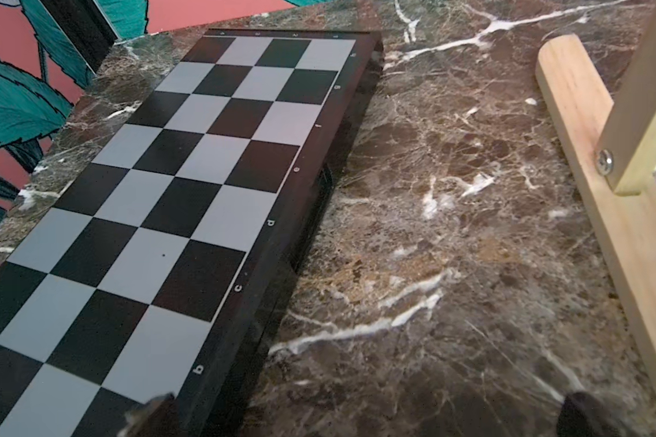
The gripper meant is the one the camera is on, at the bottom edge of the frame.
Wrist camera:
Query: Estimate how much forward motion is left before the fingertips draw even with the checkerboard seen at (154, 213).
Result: 11.1 centimetres.
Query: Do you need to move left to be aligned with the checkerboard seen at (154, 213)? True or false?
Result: True.
